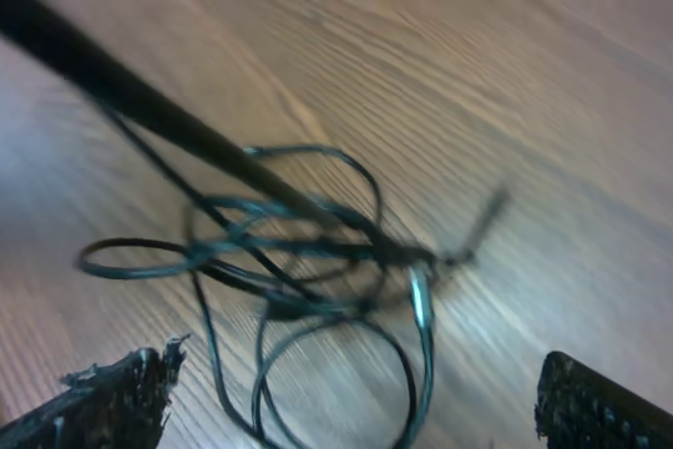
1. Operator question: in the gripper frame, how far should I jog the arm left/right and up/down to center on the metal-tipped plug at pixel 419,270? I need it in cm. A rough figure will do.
The in-plane displacement from the gripper axis to the metal-tipped plug at pixel 419,270 amounts to 4 cm right and 9 cm down.
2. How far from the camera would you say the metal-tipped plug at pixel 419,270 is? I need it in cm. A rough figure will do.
The metal-tipped plug at pixel 419,270 has a depth from the camera of 30 cm.
